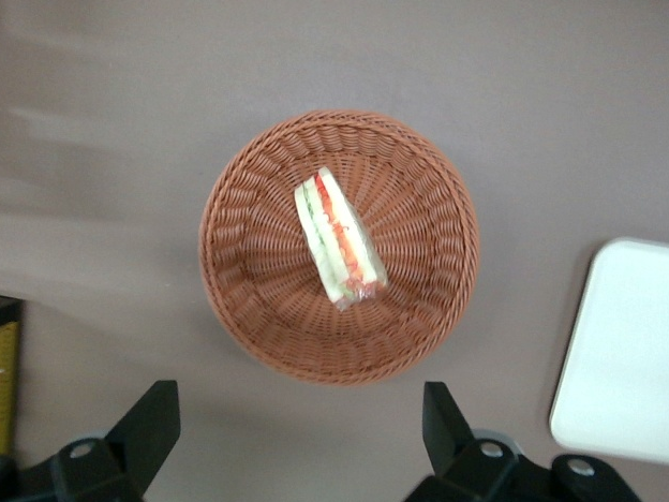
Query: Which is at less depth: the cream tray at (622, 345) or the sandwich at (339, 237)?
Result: the sandwich
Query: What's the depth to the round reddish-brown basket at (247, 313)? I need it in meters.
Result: 0.465 m
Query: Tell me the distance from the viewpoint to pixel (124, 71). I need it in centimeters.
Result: 45.9 cm
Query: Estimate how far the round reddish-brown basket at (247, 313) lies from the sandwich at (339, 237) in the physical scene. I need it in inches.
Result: 6.1 in
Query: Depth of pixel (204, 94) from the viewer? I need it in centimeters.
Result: 46.2 cm
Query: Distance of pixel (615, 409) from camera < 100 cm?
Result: yes
